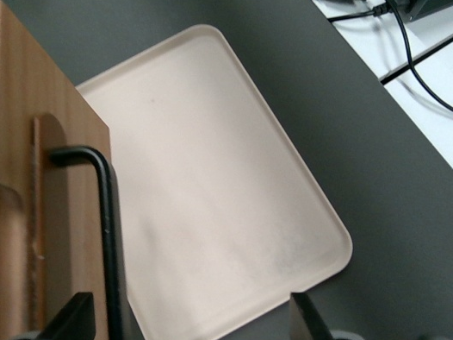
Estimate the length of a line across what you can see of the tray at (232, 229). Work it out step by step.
Actual span ≈ 39.2 cm
Opposite edges: (124, 63), (261, 314)
Span in the image = √((261 − 124)² + (314 − 63)²) = 286 px
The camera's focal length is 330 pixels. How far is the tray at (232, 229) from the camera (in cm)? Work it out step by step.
Depth = focal length × actual span / span in the image = 330 × 39.2 / 286 = 45.2 cm
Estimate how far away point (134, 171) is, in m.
0.45
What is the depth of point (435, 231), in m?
0.40
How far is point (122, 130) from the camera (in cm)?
46.3
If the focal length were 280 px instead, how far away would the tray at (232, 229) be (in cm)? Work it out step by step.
Depth = focal length × actual span / span in the image = 280 × 39.2 / 286 = 38.4 cm
